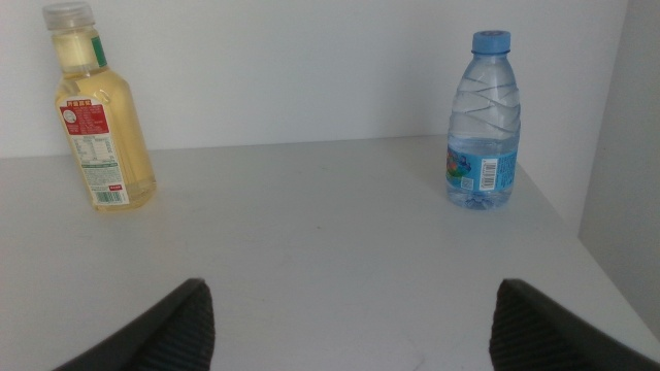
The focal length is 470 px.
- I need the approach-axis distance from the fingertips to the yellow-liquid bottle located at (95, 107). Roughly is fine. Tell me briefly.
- The approach-axis offset between the TCP and the yellow-liquid bottle located at (95, 107) is 34 cm.
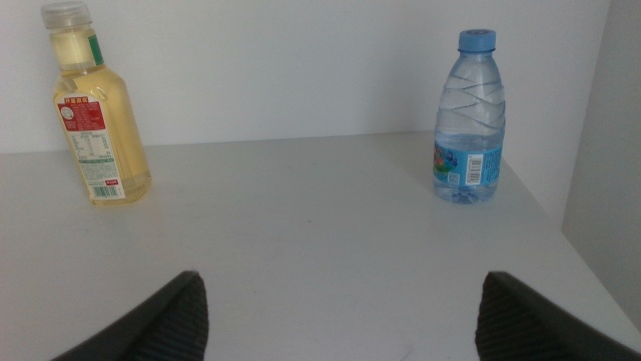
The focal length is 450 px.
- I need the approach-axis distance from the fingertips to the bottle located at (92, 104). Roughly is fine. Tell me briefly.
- The approach-axis offset between the TCP and the bottle located at (92, 104) is 34 cm.
